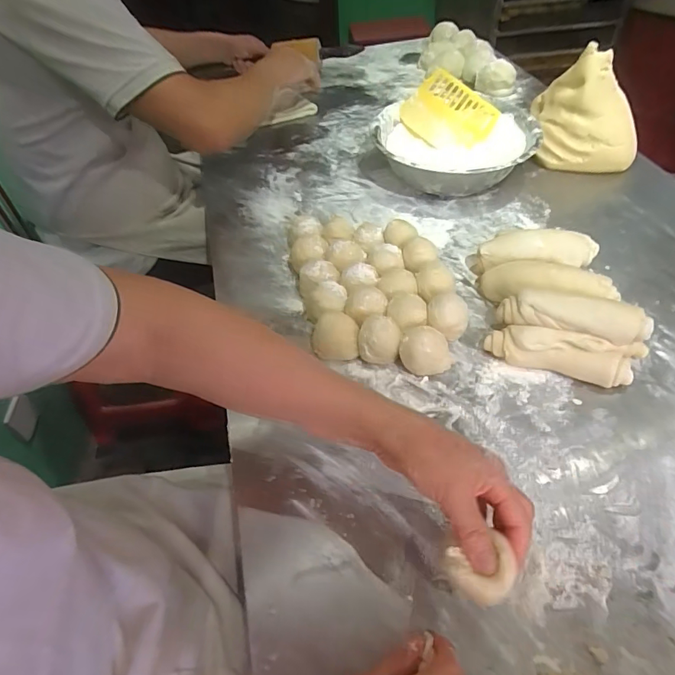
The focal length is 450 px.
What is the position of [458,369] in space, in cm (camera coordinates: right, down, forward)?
(14.6, 3.9, 54.1)

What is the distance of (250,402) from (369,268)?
28.2cm

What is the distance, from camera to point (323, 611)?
1.284ft

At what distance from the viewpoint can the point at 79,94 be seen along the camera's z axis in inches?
29.04

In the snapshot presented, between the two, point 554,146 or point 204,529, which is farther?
point 554,146

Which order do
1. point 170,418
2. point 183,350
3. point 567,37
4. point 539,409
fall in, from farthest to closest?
point 567,37 → point 170,418 → point 539,409 → point 183,350

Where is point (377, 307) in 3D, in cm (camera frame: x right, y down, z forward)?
(5.0, -3.7, 55.7)

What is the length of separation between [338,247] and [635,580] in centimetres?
48.5

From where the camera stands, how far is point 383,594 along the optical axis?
0.397 meters

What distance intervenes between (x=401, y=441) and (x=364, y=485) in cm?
13.4

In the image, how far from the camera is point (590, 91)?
29.29 inches

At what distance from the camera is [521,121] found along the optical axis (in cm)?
79.5

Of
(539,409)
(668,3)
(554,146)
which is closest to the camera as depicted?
(539,409)

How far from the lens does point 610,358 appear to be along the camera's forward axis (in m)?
0.503

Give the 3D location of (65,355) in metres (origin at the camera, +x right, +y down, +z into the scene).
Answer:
(-0.176, 0.012, 0.292)

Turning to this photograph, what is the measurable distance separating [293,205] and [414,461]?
0.581m

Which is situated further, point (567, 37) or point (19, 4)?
point (567, 37)

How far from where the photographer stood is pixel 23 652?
0.223 metres

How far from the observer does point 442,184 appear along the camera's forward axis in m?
0.736

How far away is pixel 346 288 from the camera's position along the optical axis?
23.17 inches

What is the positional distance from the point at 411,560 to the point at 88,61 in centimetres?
78.9

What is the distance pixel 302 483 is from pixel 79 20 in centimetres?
70.9

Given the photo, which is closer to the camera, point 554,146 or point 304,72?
point 554,146
